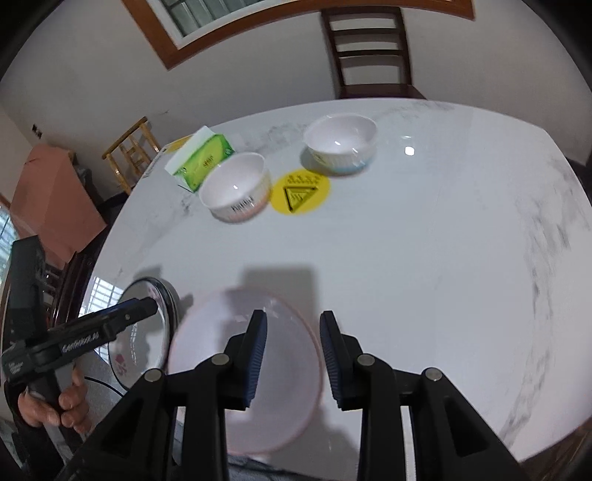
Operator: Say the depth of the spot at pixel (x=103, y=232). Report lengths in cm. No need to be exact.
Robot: Depth: 180 cm.
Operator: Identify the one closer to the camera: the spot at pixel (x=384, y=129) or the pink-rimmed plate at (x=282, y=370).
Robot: Looks like the pink-rimmed plate at (x=282, y=370).
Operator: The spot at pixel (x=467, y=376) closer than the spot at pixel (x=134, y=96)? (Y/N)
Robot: Y
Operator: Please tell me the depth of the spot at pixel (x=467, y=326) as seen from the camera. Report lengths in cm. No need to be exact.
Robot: It's roughly 19 cm from the lens.
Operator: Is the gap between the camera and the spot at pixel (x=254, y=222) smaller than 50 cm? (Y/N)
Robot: Y
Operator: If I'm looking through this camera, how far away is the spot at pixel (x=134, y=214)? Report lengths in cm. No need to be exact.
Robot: Approximately 52 cm.
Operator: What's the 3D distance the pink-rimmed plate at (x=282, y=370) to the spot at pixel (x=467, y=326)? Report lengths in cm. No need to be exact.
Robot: 21 cm
